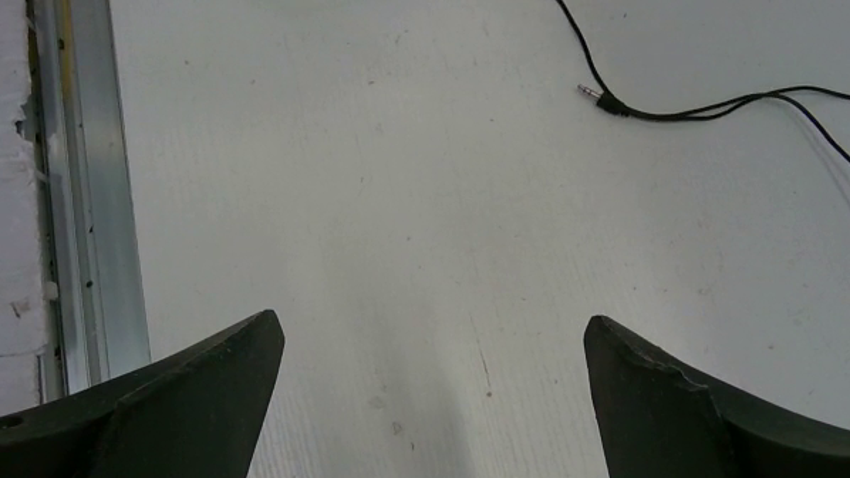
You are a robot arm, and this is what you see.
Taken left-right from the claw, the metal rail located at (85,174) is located 186 mm to the left.
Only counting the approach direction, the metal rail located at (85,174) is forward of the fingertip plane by 135 mm.
